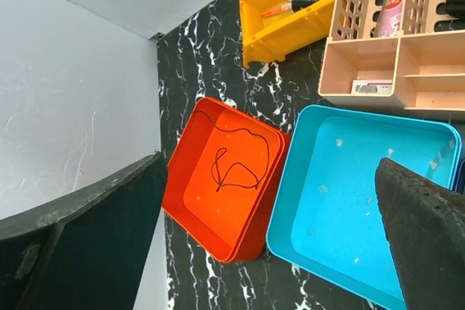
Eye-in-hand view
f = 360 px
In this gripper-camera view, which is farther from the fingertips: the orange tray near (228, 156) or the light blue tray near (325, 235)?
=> the orange tray
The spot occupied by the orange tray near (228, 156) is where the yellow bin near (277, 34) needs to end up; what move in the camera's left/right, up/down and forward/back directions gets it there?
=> 0.075 m to the left / 0.174 m down / 0.071 m forward
